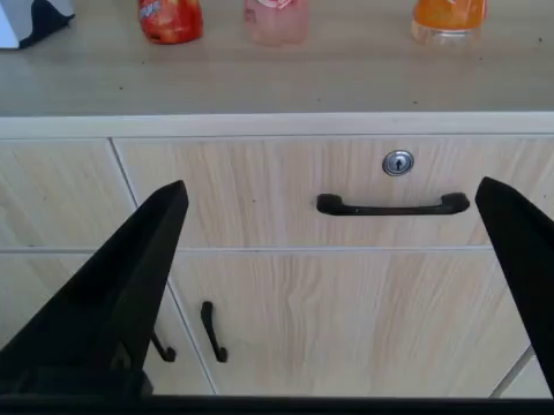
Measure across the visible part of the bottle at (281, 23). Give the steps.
Physical span ≈ 6.3 cm
Endpoints: (245, 23), (308, 23)
Span in pixels = 308 - 245 = 63 px
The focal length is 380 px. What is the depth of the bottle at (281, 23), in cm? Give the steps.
Distance = focal length · physical span / span in pixels = 380 · 6.3 / 63 = 38.0 cm
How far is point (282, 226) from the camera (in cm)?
35.8
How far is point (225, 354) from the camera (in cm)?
54.5
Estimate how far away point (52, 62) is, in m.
0.35
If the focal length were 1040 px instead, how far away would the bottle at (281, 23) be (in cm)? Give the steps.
Distance = focal length · physical span / span in pixels = 1040 · 6.3 / 63 = 104.0 cm
